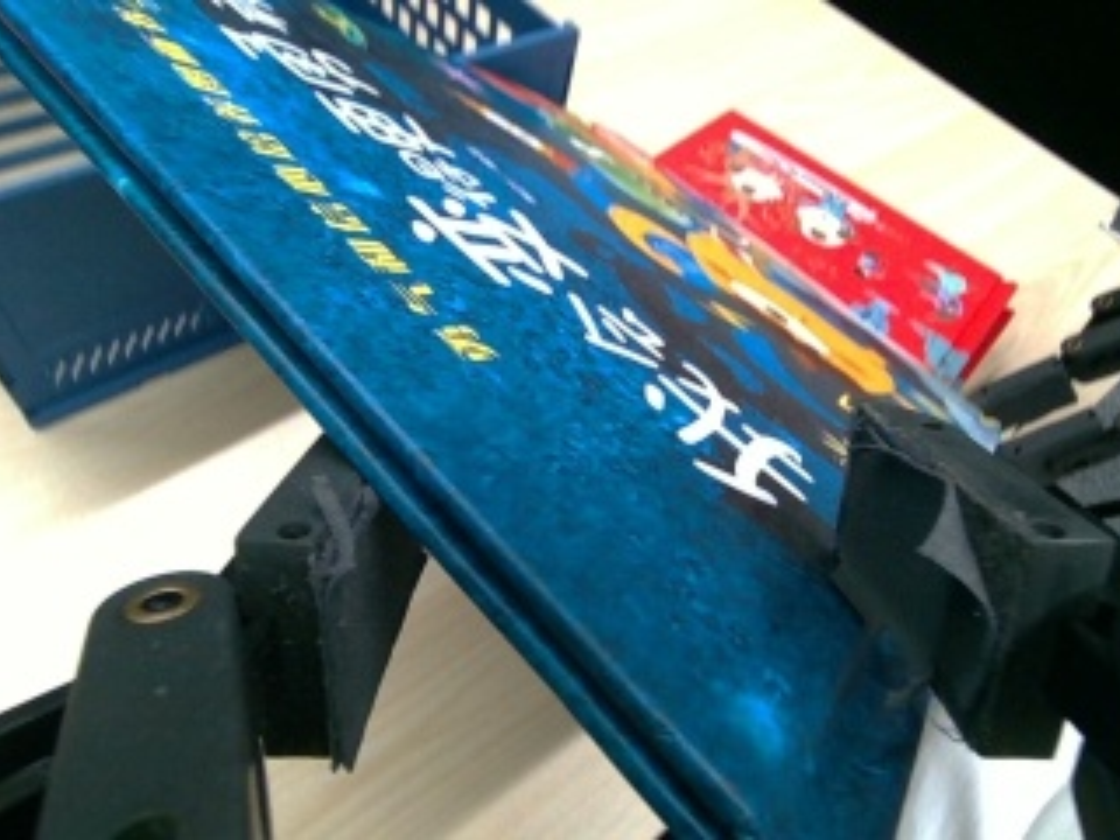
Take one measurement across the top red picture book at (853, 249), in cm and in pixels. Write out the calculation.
Physical size: about 17.7 cm
Endpoints: (688, 138), (993, 342)
Size in pixels = sqrt((993 - 688)^2 + (342 - 138)^2) = 367 px
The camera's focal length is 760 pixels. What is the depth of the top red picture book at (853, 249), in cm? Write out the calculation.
Depth = focal length * physical size / size in pixels = 760 * 17.7 / 367 = 36.7 cm
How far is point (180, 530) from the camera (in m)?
0.268
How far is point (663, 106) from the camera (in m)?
0.464
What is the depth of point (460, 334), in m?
0.106
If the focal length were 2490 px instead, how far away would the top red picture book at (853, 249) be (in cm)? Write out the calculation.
Depth = focal length * physical size / size in pixels = 2490 * 17.7 / 367 = 120.1 cm
